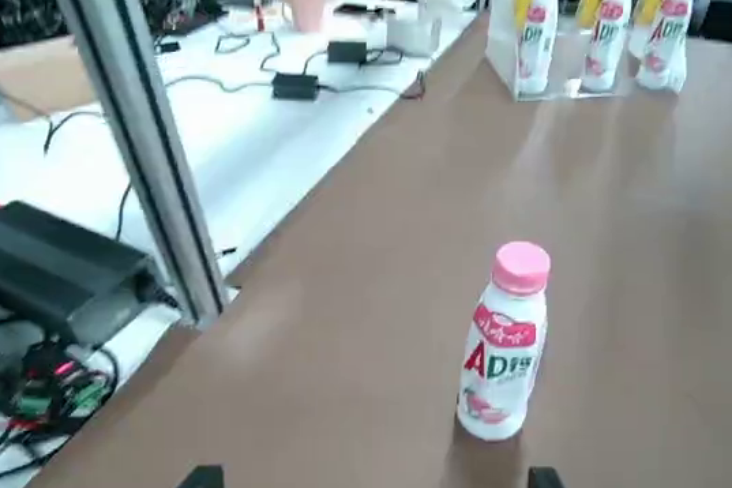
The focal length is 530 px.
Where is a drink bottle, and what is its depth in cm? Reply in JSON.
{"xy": [499, 372], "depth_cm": 42.7}
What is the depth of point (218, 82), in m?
1.08
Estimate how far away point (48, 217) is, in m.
0.65
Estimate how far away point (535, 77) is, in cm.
101.2
